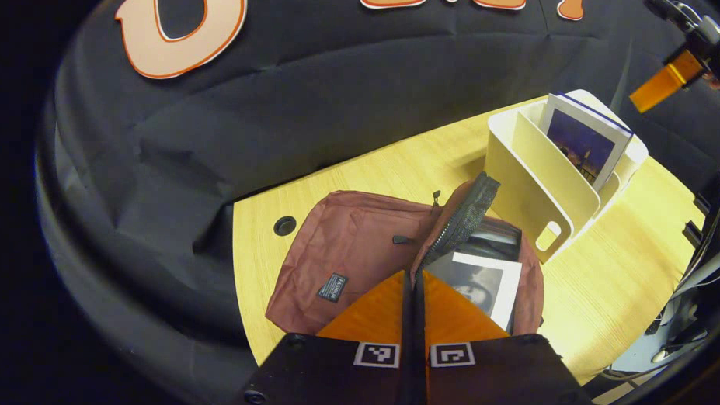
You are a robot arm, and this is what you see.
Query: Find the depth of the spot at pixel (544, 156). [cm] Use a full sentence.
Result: The spot at pixel (544, 156) is at a depth of 34.8 cm.
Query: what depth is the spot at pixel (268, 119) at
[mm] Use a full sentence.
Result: The spot at pixel (268, 119) is at a depth of 454 mm.
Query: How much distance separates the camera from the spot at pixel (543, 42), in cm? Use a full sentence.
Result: Along the camera's viewing axis, the spot at pixel (543, 42) is 40.1 cm out.
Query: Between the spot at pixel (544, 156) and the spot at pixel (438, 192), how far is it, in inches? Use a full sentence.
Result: The spot at pixel (438, 192) and the spot at pixel (544, 156) sit about 9.4 in from each other.
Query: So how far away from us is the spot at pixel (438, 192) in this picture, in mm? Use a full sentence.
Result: In camera coordinates, the spot at pixel (438, 192) has a depth of 512 mm.
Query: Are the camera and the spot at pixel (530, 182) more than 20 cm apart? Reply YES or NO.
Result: YES
